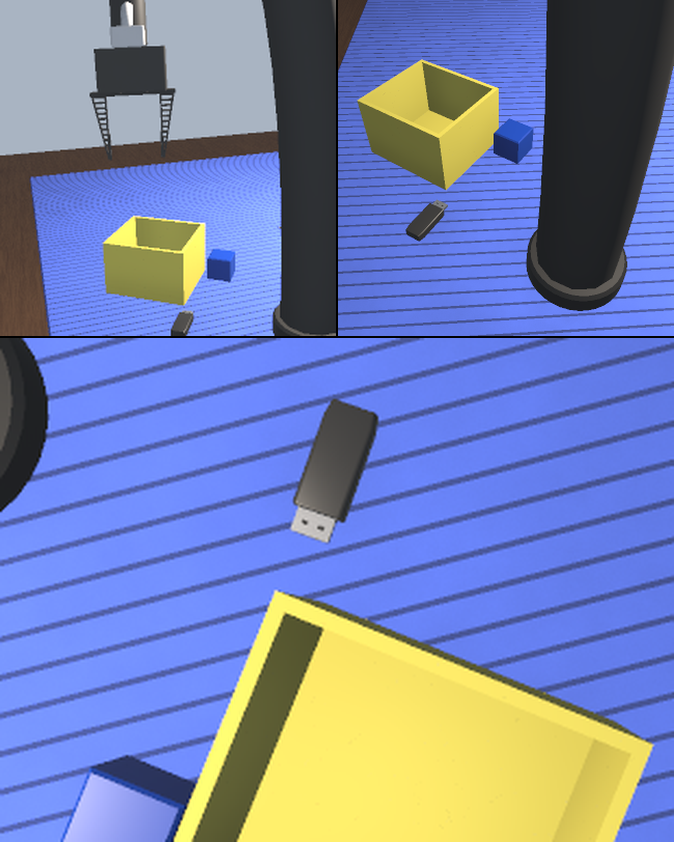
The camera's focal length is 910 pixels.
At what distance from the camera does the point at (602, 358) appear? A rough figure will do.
32 centimetres.
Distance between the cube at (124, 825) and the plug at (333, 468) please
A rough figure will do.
14 centimetres.
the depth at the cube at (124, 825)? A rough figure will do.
30 centimetres.
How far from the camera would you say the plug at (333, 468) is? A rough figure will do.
32 centimetres.
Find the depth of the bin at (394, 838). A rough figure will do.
32 centimetres.
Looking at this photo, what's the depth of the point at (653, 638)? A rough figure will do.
31 centimetres.
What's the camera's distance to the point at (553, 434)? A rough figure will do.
32 centimetres.
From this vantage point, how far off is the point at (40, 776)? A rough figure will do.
34 centimetres.
